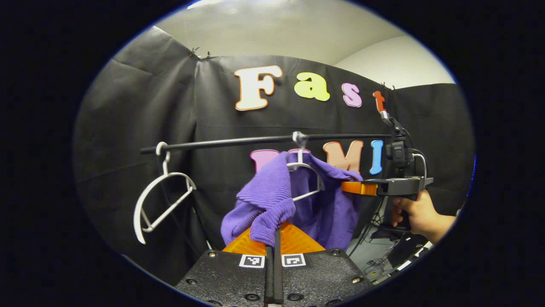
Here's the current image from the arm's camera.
What distance separates the point at <368, 112> from the camera? Reply in plain English. -> In camera coordinates, the point at <368, 112> has a depth of 75.7 cm.
What distance separates the point at <308, 115> from the camera? Reply in plain English. -> In camera coordinates, the point at <308, 115> has a depth of 69.1 cm.
What distance separates the point at <268, 60> from the camera? Reply in plain English. -> In camera coordinates, the point at <268, 60> has a depth of 66.3 cm.
